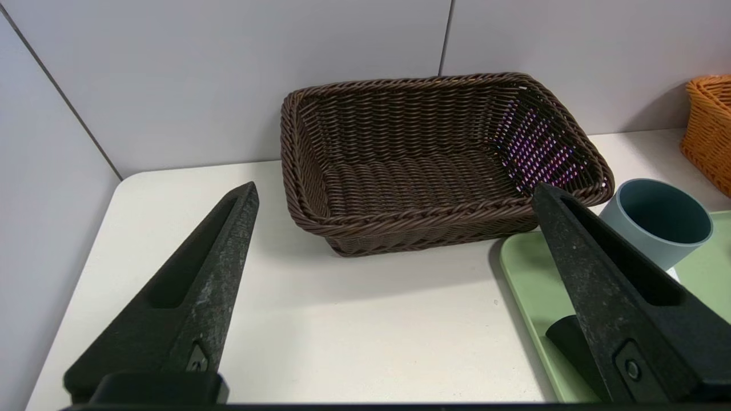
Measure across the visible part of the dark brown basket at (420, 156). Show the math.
Actual size ≈ 29.8 cm
Edges: (283, 175), (592, 145)
Size in the image = sqrt((592 - 283)^2 + (175 - 145)^2) = 310 px
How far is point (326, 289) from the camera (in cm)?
36.4
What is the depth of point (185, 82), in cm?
38.7
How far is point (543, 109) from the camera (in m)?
0.407
